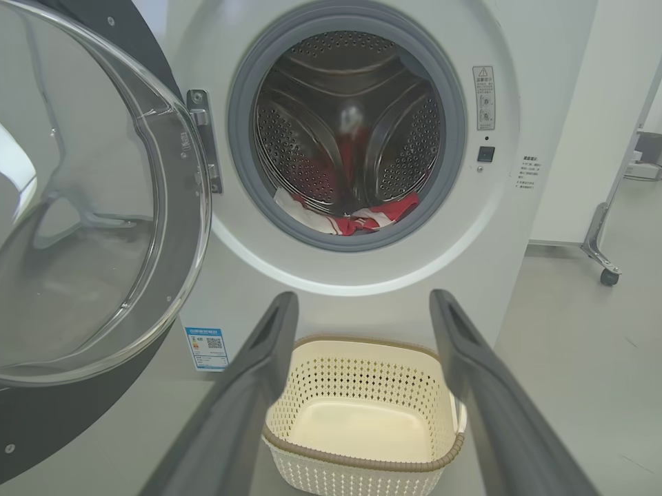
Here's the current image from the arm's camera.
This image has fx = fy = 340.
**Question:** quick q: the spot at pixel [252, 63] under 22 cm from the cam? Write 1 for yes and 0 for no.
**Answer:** 0

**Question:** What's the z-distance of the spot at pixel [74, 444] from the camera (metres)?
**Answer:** 0.539 m

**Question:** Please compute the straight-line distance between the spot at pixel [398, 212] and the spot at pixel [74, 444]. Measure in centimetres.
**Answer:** 63.7 cm

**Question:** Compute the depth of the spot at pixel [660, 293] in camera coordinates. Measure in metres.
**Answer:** 0.971 m

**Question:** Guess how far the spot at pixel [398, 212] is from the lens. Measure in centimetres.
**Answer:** 52.2 cm

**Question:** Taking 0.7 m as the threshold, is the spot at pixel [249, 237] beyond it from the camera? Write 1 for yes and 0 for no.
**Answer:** 0

